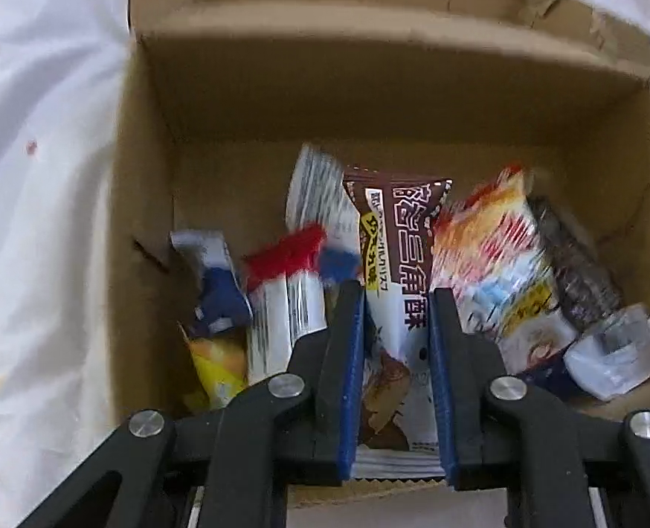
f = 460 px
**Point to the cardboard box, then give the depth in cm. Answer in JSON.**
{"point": [392, 65], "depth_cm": 20}

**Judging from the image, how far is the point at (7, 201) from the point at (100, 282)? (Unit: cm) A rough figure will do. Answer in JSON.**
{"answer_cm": 10}

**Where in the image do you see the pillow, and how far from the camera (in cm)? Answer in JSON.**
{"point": null, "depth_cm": null}

